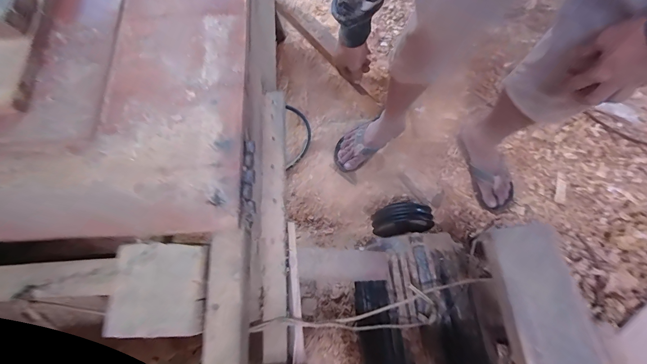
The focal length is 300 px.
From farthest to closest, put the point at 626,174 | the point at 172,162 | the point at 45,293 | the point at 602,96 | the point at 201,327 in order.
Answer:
the point at 626,174, the point at 45,293, the point at 602,96, the point at 172,162, the point at 201,327

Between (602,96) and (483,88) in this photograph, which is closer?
(602,96)

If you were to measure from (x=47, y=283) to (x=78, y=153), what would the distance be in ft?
0.803

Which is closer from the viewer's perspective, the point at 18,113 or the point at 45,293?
the point at 18,113

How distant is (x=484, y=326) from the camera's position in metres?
0.588

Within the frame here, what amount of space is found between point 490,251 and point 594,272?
1.893ft

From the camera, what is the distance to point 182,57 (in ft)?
1.448

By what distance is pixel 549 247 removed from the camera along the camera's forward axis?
0.368 m

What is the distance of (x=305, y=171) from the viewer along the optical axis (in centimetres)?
97.1

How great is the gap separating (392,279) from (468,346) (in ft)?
0.558

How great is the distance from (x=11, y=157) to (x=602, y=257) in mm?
1189

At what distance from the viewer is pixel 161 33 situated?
1.512ft

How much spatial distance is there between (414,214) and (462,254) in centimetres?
13.6

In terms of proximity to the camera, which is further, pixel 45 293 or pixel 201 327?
pixel 45 293

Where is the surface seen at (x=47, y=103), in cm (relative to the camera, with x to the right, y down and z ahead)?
(-37.9, -10.7, 41.4)

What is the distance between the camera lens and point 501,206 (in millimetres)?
853

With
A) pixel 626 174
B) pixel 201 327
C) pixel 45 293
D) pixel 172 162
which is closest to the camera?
pixel 201 327

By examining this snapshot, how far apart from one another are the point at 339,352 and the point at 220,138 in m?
0.592

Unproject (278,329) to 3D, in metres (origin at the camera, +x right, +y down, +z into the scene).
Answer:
(-0.069, 0.226, 0.461)

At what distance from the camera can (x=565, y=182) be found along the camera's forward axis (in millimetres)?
879

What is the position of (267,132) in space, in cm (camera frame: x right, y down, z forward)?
(-10.1, -8.9, 53.8)

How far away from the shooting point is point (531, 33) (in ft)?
3.413

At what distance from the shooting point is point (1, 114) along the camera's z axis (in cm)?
40.6
